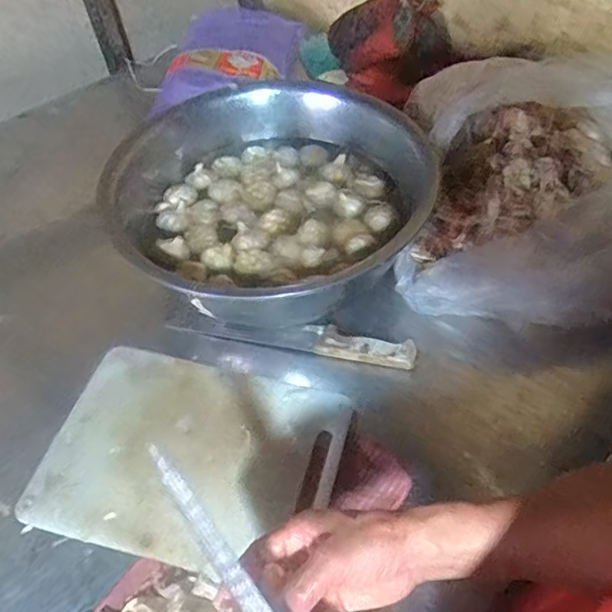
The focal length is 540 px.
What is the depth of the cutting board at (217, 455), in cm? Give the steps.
Endpoints: (14, 511), (350, 404)
Actual size ≈ 42.2 cm
Size in pixels = √((350 - 14)² + (511 - 404)²) = 353 px
Distance = focal length · actual size / size in pixels = 540 · 42.2 / 353 = 64.6 cm
